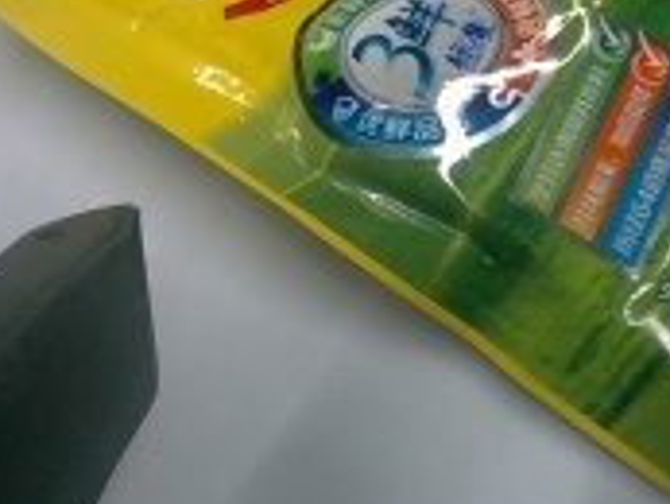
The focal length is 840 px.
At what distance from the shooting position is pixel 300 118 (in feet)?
0.429

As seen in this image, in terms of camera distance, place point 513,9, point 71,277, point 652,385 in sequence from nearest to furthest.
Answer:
point 71,277, point 652,385, point 513,9

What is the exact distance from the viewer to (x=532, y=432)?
11.7cm

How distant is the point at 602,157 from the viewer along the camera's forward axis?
4.60 inches

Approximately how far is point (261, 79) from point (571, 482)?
7.7cm

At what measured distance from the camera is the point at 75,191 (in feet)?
0.481

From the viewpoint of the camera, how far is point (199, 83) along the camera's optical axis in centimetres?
13.8

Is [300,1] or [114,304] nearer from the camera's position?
[114,304]

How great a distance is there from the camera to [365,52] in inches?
5.26

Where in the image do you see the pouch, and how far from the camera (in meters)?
(575,63), 0.123 meters

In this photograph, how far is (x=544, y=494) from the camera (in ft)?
0.369

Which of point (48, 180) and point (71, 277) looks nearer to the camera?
point (71, 277)

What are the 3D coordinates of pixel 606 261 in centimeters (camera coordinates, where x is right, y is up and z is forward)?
(3.7, -0.1, 11.3)

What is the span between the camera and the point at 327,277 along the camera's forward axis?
13.4 centimetres

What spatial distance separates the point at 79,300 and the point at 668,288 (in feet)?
0.244

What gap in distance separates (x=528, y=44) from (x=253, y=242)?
0.176 feet

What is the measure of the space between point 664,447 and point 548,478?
16mm

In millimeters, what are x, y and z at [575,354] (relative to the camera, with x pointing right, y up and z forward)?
(33, -14, 112)
